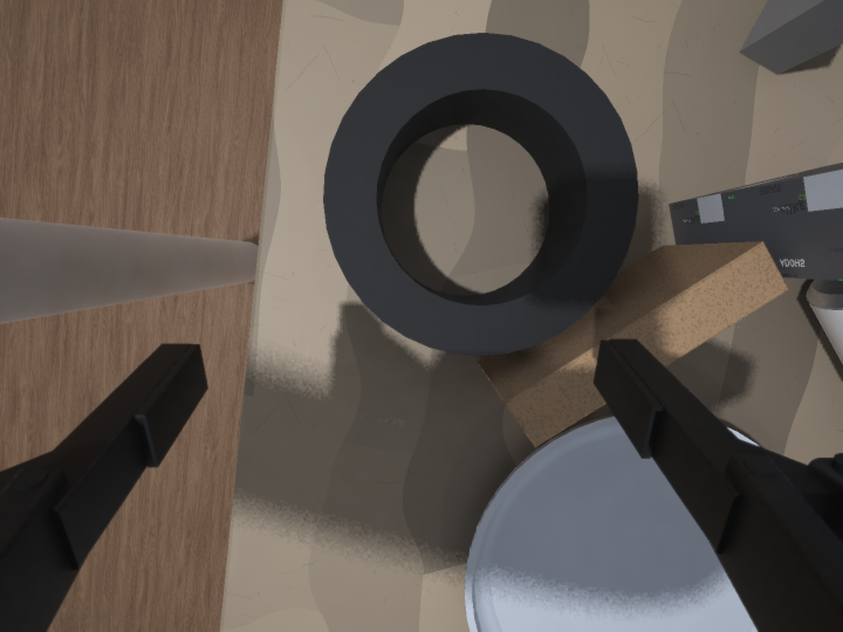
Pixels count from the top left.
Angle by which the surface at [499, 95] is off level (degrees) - 88 degrees
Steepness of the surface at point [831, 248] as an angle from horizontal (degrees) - 90 degrees
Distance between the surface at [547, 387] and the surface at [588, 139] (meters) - 0.09 meters
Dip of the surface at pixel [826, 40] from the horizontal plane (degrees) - 90 degrees
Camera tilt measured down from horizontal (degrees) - 83 degrees
